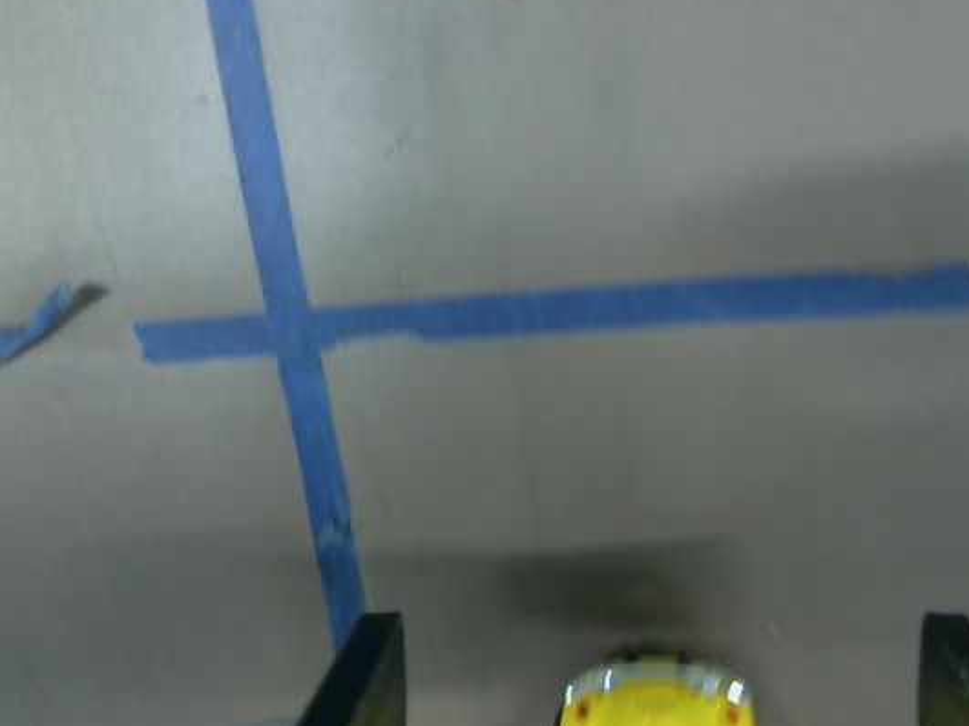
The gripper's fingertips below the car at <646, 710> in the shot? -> no
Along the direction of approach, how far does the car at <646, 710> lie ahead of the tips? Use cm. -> 1.9
